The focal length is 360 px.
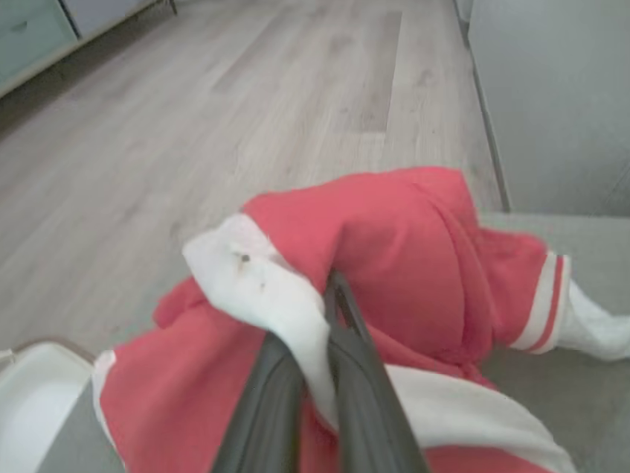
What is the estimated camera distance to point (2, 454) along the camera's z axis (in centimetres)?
50.7

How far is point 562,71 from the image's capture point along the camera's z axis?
1.893 ft

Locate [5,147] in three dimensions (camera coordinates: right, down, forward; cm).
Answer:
(-121.2, -35.1, 140.1)

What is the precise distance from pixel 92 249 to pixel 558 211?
1.004 metres

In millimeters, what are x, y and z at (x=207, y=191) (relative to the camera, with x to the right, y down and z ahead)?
(-304, -125, 1032)

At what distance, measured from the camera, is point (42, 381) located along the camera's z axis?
1.828ft

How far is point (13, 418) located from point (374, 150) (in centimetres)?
99.3

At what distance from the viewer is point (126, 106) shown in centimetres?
151.7

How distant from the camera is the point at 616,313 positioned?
0.230 meters

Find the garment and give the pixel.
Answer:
(405, 266)

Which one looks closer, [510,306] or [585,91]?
[510,306]

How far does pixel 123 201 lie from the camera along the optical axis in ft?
3.446

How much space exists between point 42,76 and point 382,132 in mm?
1916

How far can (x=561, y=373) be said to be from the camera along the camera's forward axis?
205 mm

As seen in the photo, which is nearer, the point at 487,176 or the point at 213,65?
the point at 487,176

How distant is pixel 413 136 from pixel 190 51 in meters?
1.380

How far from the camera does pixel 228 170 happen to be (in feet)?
3.587

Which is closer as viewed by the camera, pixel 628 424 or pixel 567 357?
pixel 628 424
